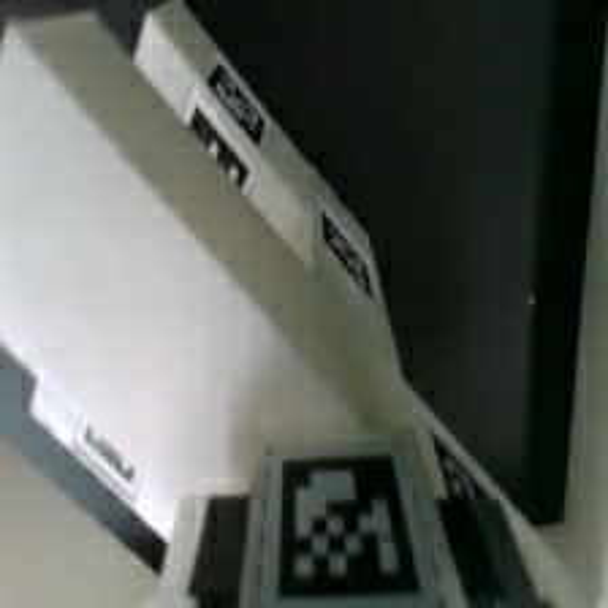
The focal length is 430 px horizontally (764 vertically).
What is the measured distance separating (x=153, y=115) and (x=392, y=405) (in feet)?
0.21

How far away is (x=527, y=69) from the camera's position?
16.3 cm

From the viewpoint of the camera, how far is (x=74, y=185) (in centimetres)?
7.9

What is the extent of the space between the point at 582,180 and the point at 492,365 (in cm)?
5.4

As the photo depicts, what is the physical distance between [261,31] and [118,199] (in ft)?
0.31

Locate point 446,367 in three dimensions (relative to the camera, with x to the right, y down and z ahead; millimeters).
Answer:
(61, 17, 189)

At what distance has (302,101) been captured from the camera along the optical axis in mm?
166

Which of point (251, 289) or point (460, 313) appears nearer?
point (251, 289)

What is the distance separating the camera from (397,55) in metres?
0.16

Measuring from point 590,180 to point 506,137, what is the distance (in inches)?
1.39

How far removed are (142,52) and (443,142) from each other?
0.364 ft

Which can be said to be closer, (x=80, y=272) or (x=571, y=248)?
(x=80, y=272)

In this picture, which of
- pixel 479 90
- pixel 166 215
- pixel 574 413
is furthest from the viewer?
pixel 574 413

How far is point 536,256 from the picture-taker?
0.584 feet

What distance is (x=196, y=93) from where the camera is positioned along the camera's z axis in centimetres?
14.0

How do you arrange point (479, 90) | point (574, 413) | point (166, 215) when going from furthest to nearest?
point (574, 413) > point (479, 90) > point (166, 215)

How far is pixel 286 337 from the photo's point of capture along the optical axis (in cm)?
8.5

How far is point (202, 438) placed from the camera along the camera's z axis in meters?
0.09

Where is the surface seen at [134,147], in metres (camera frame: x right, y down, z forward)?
(-0.033, -0.016, 0.081)

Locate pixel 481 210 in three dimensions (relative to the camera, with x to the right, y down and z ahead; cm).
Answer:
(7.0, -2.0, 17.4)

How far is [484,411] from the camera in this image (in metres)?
0.19

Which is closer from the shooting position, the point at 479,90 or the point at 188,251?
the point at 188,251

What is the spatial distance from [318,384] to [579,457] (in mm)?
156
